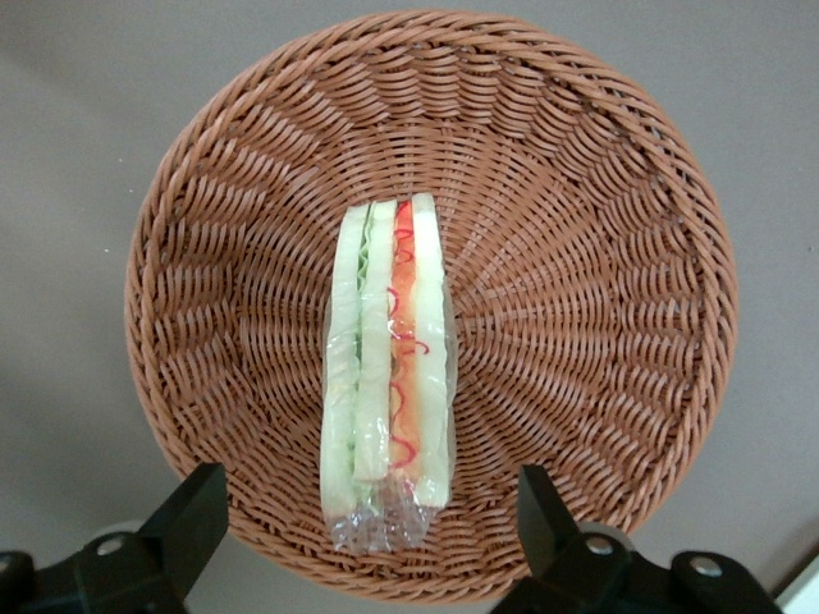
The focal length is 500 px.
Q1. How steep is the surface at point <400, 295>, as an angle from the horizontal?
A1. 41°.

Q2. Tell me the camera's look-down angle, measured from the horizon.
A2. 79°.

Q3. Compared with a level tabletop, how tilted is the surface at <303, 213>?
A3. 3°.

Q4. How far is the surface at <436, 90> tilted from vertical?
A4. 26°.

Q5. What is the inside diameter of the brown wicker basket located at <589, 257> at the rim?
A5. 10.7 inches.

